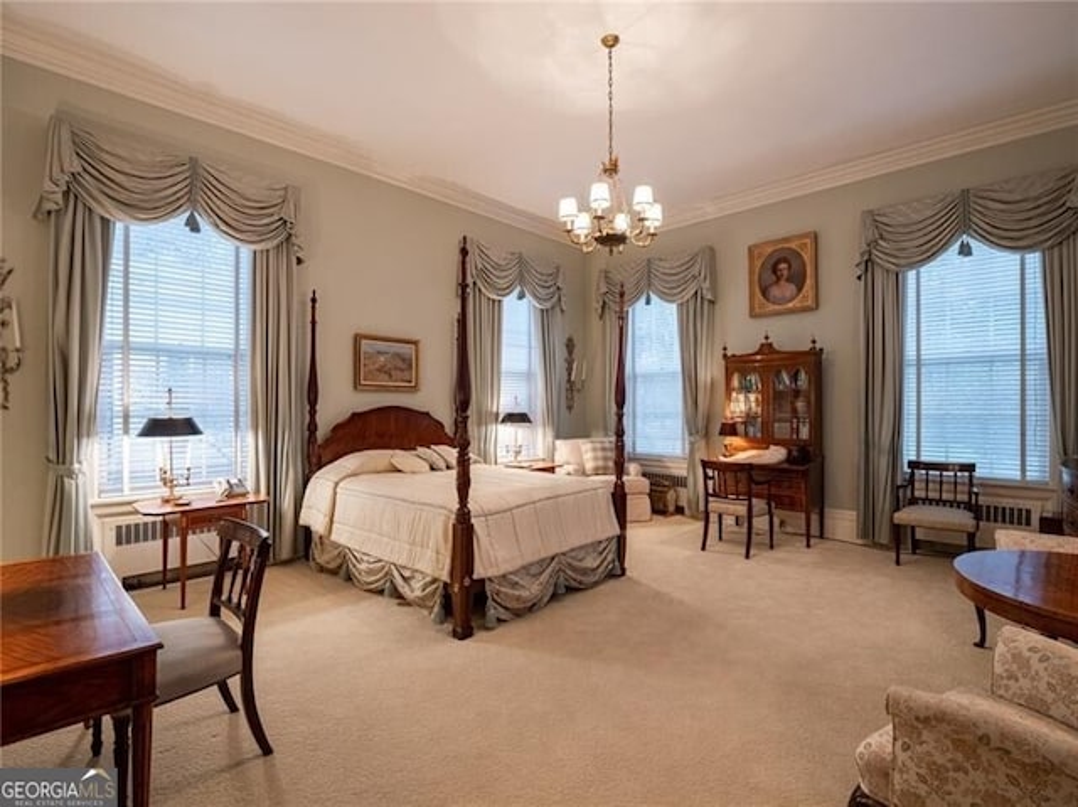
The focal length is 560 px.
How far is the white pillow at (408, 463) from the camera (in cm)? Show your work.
Opposite edges: (390, 461), (429, 465)
Physical size ~ 34.5 cm
Size in the image = sqrt((429 - 390)**2 + (465 - 461)**2) = 39 px
Depth = focal length * physical size / size in the image = 560 * 34.5 / 39 = 495.4 cm
